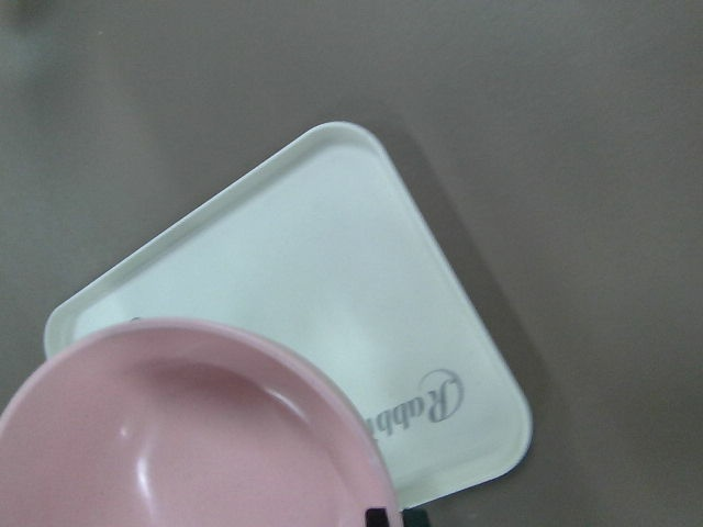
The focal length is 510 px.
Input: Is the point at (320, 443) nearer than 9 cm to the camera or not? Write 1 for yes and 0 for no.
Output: 0
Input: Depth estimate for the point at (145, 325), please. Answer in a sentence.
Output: In camera coordinates, the point at (145, 325) has a depth of 18.6 cm.
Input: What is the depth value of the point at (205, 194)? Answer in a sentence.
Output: From where the picture was taken, the point at (205, 194) is about 34.0 cm away.
